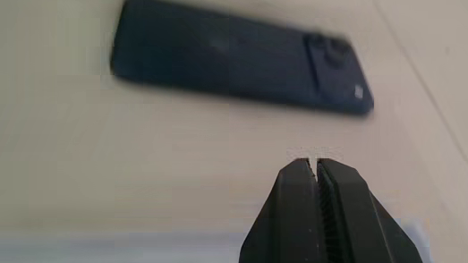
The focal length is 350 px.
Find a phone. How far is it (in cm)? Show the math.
Location: (235, 41)
Edge pixels: (116, 34), (367, 85)
Size in pixels = √((367 − 116)² + (85 − 34)²) = 256 px
True size ≈ 16.3 cm
Depth = focal length × true size / size in pixels = 350 × 16.3 / 256 = 22.3 cm
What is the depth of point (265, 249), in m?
0.06
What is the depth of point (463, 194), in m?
0.23
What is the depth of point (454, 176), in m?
0.24
